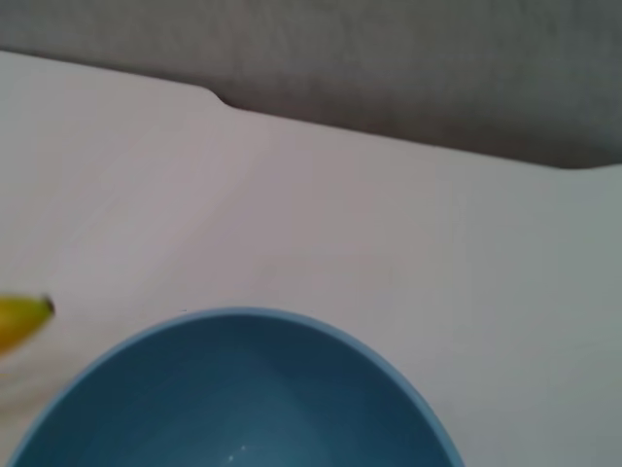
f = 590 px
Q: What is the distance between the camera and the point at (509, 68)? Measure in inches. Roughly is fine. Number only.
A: 18
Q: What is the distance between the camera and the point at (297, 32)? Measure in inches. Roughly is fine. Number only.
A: 20
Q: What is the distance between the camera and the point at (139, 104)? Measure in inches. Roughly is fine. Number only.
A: 24
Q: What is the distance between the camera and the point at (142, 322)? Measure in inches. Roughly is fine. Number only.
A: 15
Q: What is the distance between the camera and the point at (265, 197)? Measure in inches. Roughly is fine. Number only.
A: 19
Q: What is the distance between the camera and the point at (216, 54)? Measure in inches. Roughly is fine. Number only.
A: 22
